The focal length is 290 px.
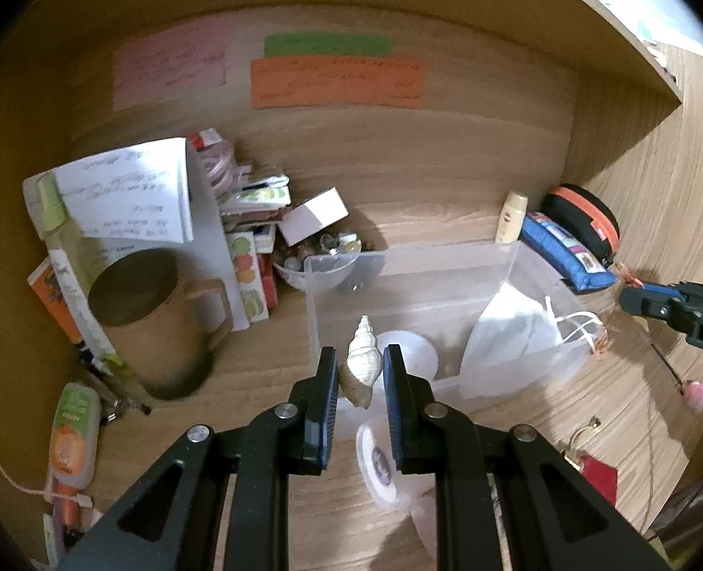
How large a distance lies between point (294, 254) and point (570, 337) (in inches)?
11.92

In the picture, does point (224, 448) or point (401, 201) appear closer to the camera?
point (224, 448)

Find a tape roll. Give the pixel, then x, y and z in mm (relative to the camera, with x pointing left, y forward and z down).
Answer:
(382, 463), at (-19, 158, 111)

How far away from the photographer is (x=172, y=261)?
21.1 cm

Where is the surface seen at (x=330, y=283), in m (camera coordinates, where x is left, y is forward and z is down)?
(0.023, 0.310, -0.003)

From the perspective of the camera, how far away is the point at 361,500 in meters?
0.172

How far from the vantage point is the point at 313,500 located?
6.76 inches

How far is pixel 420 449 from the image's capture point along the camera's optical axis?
6.8 centimetres

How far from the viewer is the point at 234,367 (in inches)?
10.54

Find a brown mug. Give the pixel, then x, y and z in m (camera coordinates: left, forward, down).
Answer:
[149,320], at (0.147, 0.174, 0.026)

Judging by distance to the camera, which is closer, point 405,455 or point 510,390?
point 405,455

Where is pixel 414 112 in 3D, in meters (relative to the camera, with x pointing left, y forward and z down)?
(-0.079, 0.322, -0.222)

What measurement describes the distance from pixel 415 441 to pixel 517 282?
0.325 metres

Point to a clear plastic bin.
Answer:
(410, 269)

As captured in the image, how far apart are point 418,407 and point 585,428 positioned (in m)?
0.260

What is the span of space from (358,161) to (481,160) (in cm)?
19.4

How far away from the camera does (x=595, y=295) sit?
0.354 m

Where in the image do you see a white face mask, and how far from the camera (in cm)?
(510, 330), 22.4 cm

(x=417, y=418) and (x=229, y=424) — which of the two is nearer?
(x=417, y=418)

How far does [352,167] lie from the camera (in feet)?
1.153

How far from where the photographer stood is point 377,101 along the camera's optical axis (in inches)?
11.95

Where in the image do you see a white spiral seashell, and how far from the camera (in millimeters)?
[362, 358], 119 millimeters
